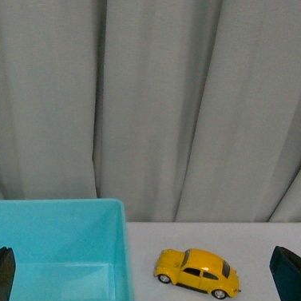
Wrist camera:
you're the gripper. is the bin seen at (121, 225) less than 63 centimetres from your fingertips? Yep
